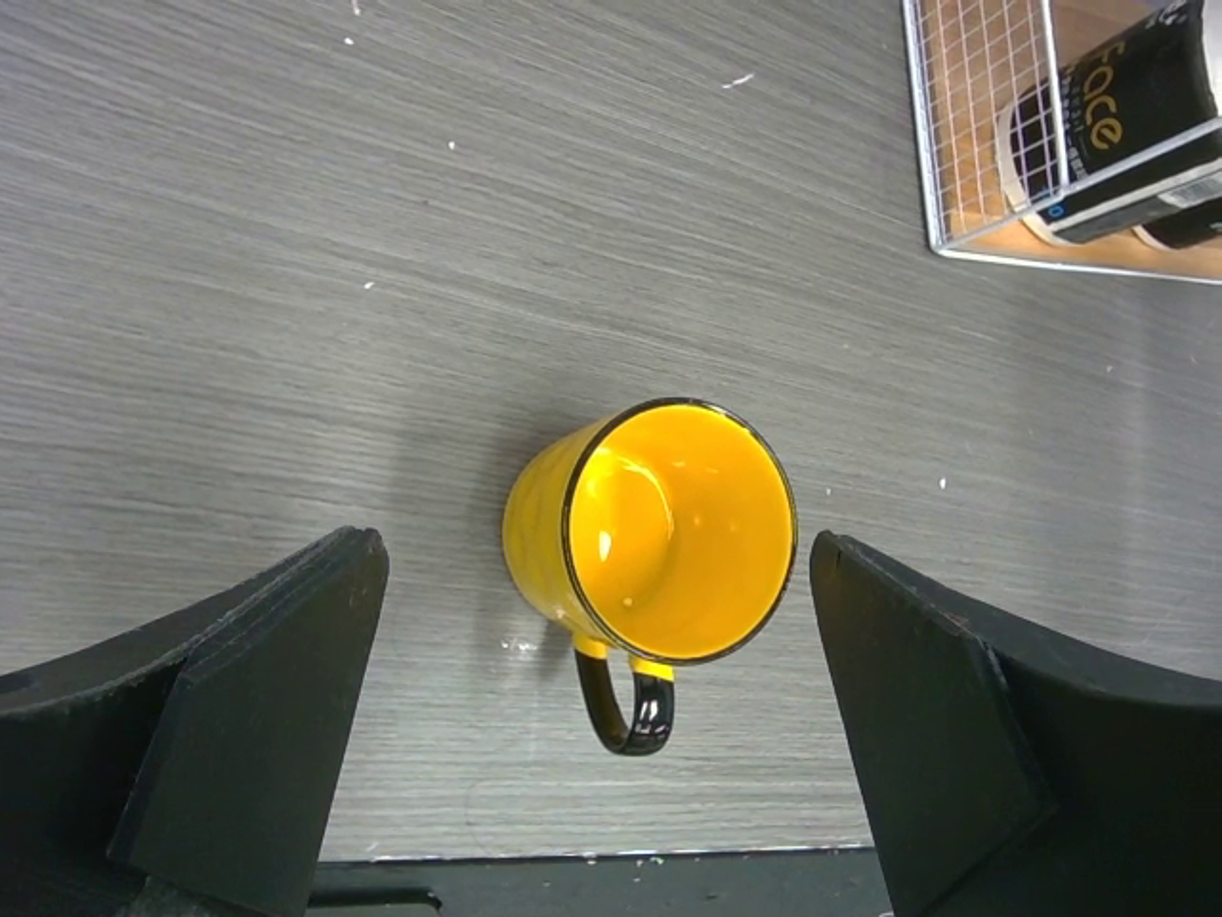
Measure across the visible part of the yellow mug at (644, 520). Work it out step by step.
Physical span ≈ 8.7 cm
Edge pixels: (592, 423), (718, 656)
Span in the image = √((718 − 592)² + (656 − 423)²) = 265 px
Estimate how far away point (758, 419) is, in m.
0.36
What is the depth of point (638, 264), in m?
0.34
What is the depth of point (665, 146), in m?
0.36
